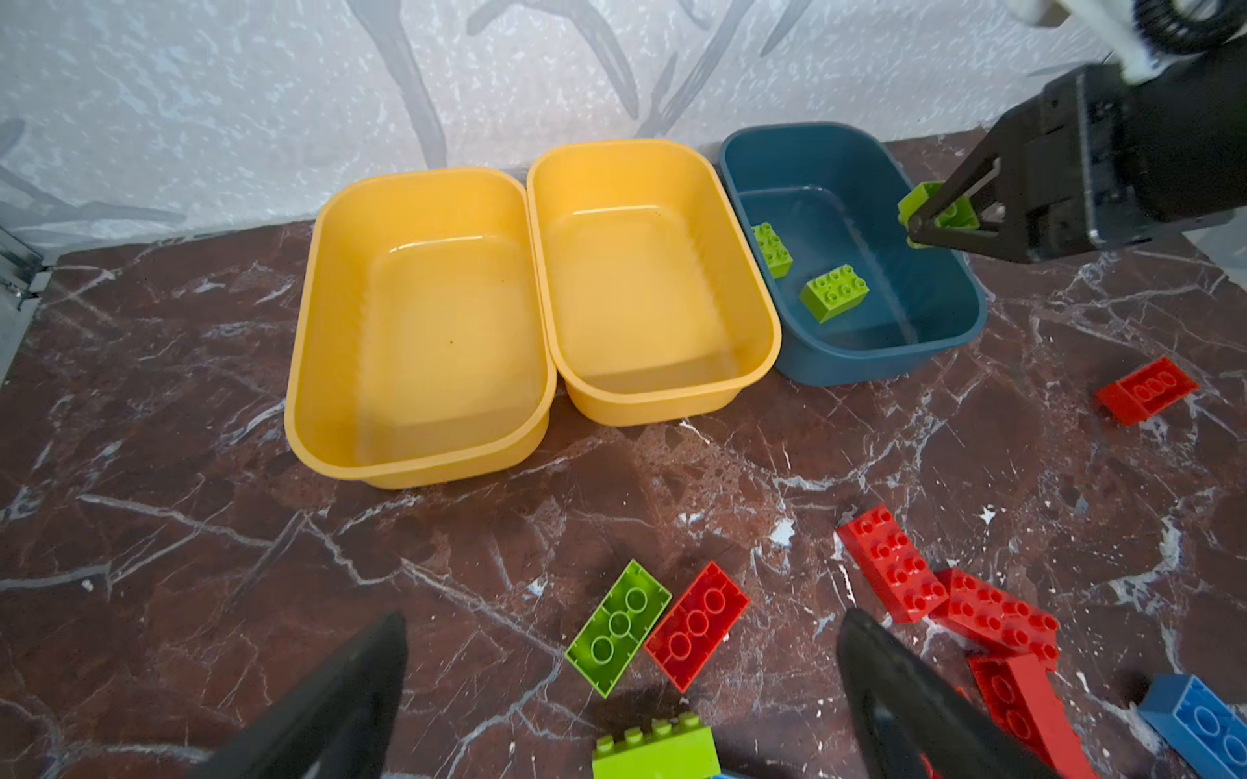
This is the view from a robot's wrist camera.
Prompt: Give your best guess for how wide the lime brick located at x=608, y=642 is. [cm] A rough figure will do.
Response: Just about 3 cm.

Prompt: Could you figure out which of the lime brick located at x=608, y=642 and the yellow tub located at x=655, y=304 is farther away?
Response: Probably the yellow tub.

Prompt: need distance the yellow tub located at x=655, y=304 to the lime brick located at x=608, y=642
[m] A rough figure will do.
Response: Roughly 0.25 m in a straight line.

